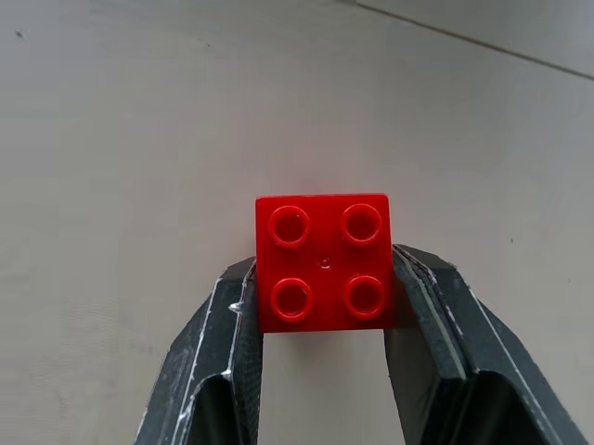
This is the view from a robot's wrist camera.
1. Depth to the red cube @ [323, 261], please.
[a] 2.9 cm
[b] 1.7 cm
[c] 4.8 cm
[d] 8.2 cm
d
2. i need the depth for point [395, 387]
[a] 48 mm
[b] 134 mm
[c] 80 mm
c
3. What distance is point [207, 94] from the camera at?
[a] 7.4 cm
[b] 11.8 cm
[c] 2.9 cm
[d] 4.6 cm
b
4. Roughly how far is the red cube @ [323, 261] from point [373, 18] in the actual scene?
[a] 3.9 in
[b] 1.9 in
a
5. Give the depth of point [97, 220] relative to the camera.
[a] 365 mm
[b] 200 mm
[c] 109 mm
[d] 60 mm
c
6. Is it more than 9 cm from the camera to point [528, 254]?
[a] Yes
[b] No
a
